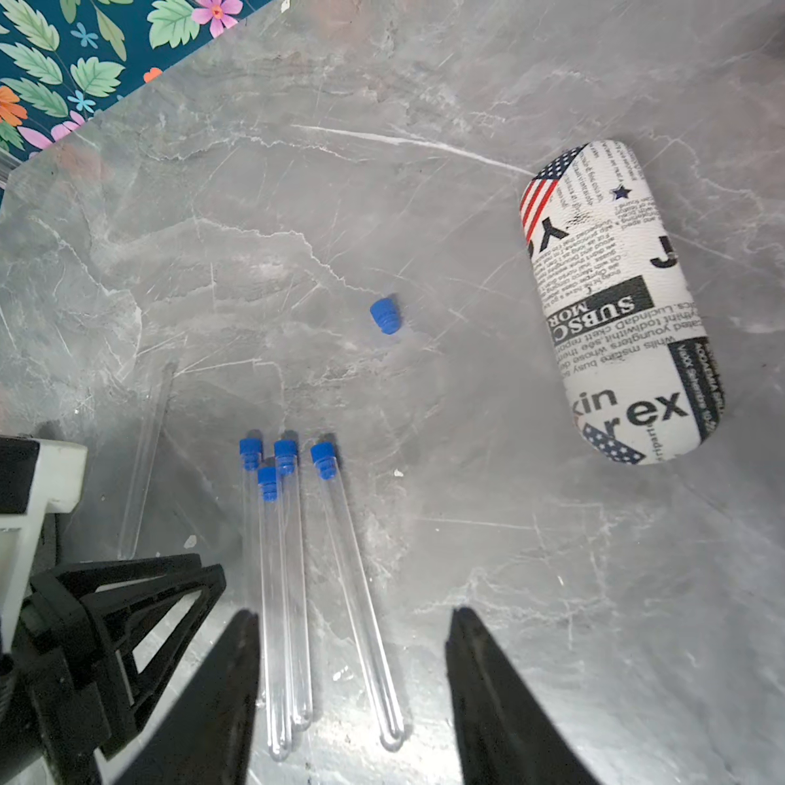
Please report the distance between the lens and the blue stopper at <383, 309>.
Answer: 11.4 in
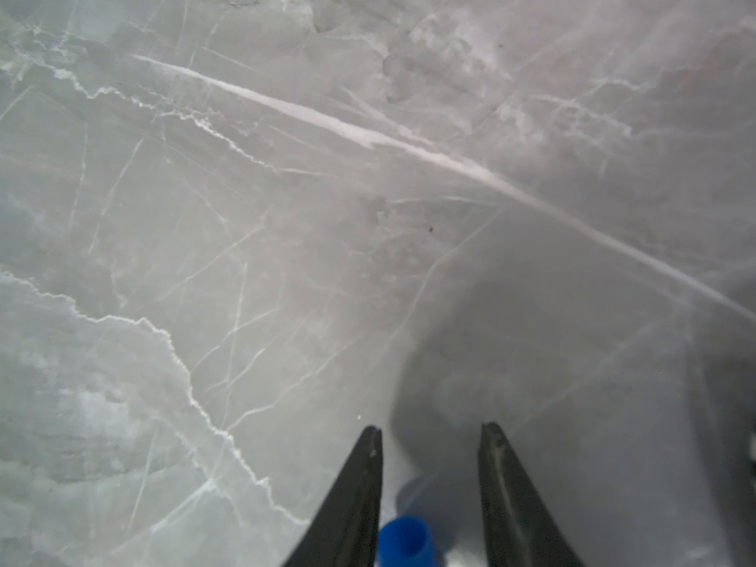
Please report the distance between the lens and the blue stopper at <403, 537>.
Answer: 3.7 in
